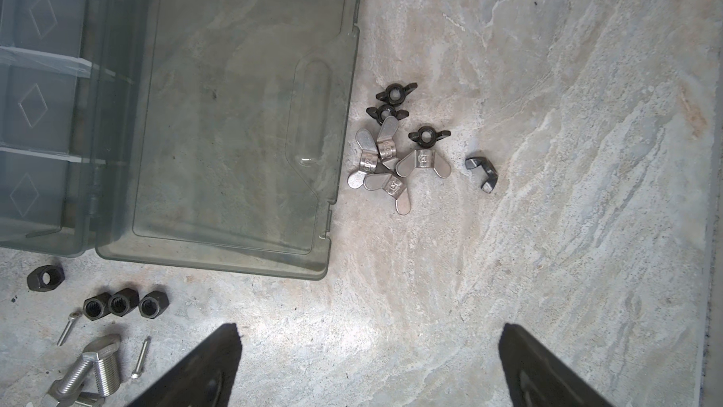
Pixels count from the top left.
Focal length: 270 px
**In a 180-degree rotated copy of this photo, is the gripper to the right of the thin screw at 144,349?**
no

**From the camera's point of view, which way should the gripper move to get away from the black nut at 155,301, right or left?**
right

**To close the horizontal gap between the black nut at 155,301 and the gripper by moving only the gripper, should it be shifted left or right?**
left

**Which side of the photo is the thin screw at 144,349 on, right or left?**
left

